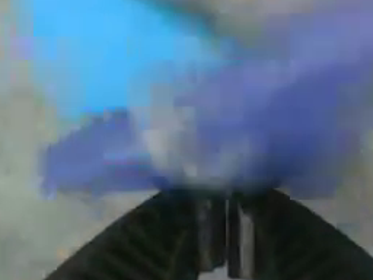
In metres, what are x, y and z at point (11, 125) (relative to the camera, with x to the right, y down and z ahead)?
(-0.031, -0.003, 0.122)

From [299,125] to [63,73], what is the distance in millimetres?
41

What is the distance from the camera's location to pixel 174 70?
4.26 inches

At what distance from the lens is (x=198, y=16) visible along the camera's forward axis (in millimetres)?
103

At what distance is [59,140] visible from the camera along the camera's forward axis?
0.404 ft

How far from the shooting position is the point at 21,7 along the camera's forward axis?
107 mm

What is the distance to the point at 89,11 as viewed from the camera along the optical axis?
4.15 inches

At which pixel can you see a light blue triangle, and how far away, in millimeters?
(85,25), 107 millimeters

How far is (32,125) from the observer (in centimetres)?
12.1

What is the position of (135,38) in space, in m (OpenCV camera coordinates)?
(-0.008, -0.016, 0.107)

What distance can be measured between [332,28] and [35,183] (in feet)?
0.209

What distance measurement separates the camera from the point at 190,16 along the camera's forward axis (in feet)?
0.338

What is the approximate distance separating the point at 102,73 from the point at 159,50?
0.011 metres

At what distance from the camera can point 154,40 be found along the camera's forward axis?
10.6cm
